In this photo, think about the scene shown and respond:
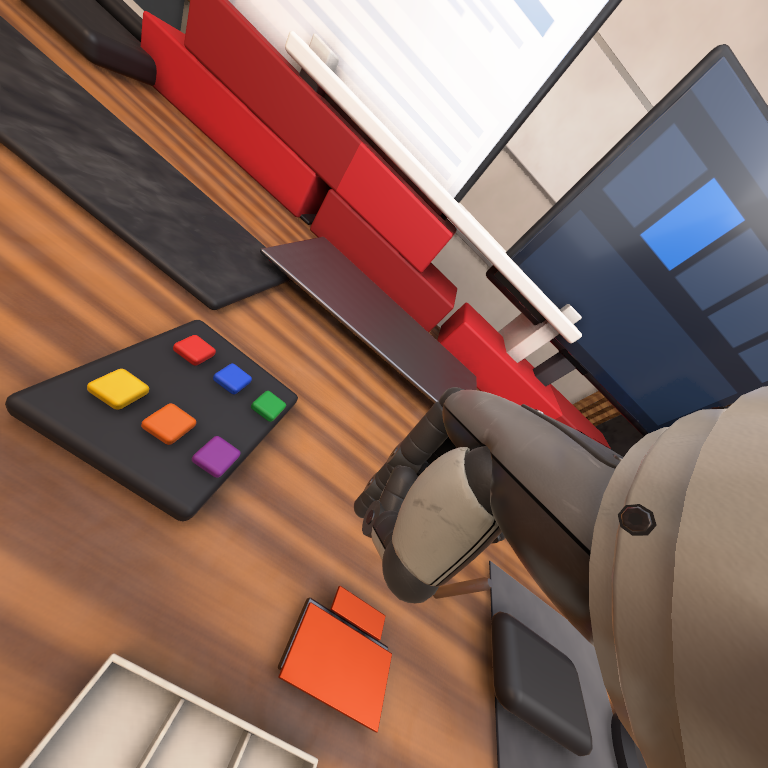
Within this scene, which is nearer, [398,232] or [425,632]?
[425,632]

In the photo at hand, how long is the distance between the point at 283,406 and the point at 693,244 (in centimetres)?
91.3

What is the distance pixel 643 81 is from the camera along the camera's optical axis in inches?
50.09

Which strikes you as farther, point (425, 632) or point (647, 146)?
point (647, 146)

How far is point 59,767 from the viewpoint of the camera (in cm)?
14.7

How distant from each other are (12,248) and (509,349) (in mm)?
930

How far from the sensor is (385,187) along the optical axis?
64.8cm

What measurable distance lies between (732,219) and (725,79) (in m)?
0.24

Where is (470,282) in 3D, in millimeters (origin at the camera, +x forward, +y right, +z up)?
(1957, 620, 728)

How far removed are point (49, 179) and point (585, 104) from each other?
2.08 metres

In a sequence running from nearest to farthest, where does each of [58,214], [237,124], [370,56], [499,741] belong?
[499,741] → [58,214] → [370,56] → [237,124]

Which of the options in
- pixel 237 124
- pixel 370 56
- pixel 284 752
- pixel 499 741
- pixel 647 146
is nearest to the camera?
pixel 284 752

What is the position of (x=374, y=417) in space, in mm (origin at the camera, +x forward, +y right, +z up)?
(471, -16, -58)

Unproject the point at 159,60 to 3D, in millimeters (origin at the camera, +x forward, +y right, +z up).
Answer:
(635, -523, 753)

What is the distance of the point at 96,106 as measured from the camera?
0.47 metres

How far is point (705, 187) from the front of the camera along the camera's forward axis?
553 millimetres

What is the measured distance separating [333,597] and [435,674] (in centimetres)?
14.4

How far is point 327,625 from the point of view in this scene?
9.72 inches

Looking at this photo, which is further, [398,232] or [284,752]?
[398,232]

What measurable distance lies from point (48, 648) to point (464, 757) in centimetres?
36.2

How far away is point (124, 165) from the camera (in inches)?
16.74

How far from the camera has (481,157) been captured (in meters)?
0.64

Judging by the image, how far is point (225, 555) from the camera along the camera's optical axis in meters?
0.24
